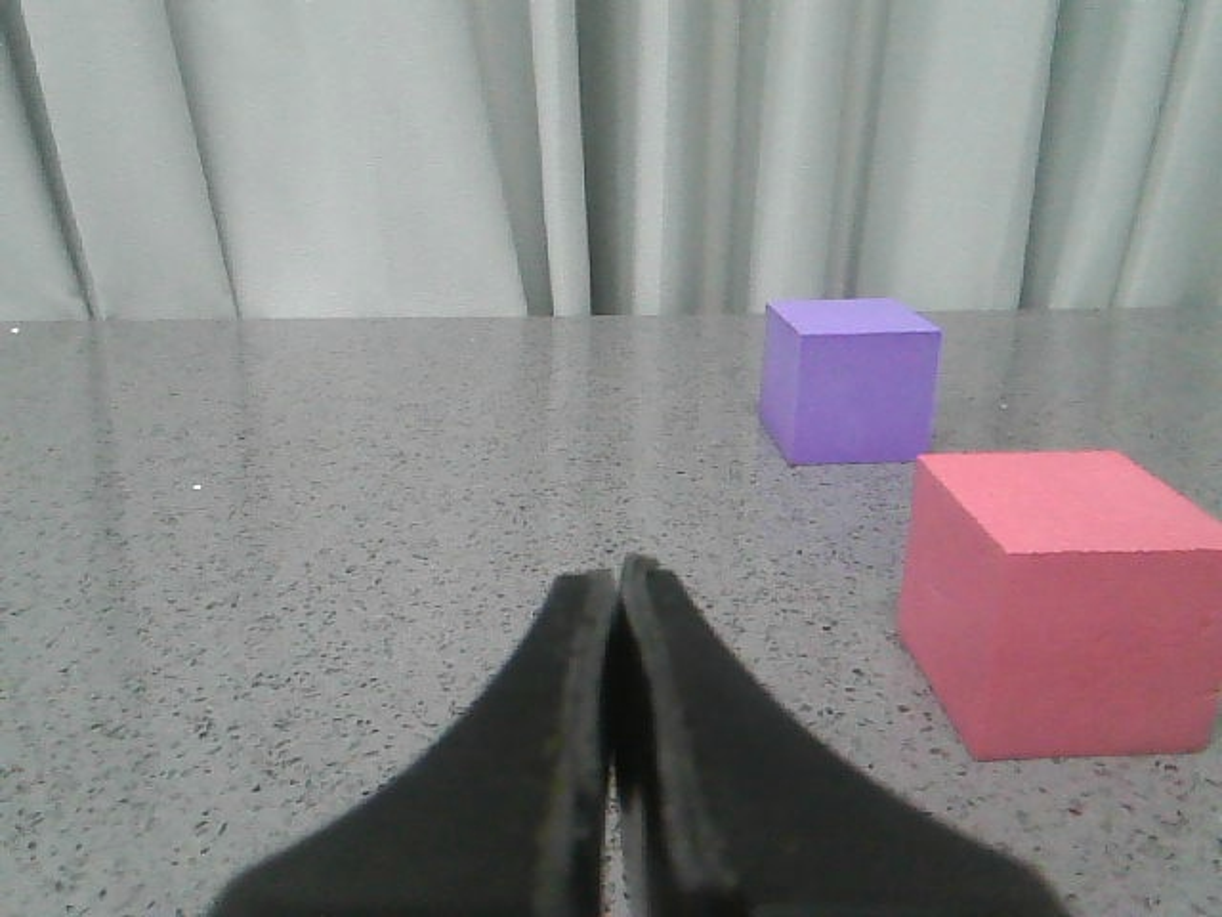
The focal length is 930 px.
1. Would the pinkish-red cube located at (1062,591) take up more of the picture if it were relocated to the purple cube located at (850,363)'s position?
No.
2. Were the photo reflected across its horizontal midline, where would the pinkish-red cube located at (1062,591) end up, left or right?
Right.
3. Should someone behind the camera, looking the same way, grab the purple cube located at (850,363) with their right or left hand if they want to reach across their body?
Left.
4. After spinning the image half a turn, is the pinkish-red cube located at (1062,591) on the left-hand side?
Yes.
